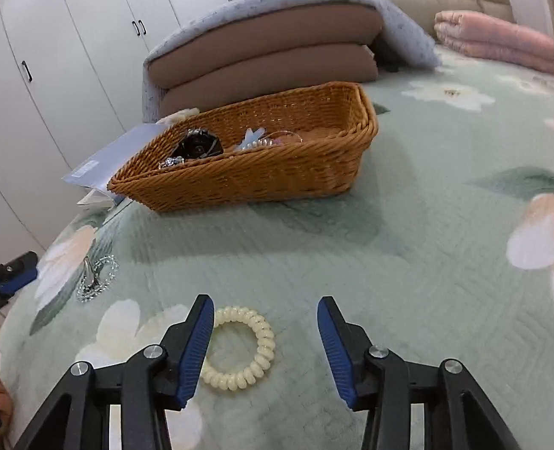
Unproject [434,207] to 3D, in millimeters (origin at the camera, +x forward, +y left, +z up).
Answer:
(182, -125, 15)

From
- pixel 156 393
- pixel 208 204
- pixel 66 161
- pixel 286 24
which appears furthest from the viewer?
pixel 66 161

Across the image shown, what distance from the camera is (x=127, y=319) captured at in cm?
18.2

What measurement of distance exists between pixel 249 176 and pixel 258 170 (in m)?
0.01

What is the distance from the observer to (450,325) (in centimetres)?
11.5

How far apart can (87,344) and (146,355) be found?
0.566 ft

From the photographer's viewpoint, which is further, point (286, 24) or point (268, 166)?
point (286, 24)

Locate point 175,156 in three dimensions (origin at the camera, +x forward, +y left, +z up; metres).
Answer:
(0.295, 0.122, 0.085)

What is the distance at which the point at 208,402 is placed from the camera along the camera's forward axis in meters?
0.12

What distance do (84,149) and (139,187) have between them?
1.14 metres

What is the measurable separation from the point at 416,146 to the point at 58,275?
49.0 cm

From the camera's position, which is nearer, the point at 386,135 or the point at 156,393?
the point at 156,393

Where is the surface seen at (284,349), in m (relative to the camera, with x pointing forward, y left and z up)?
(0.136, -0.005, -0.070)

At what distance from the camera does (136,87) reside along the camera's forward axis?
1244 millimetres

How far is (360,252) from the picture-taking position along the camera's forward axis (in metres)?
0.17

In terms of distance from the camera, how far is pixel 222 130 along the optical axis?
1.175 feet

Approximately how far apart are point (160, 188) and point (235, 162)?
0.10m

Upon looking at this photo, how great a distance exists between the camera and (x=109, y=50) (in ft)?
3.31

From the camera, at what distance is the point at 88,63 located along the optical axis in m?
0.90

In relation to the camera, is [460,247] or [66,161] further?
[66,161]

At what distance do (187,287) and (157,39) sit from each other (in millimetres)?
1911

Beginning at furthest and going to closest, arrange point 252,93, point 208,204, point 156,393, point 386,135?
point 252,93 > point 386,135 > point 208,204 > point 156,393

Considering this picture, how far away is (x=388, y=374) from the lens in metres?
0.06
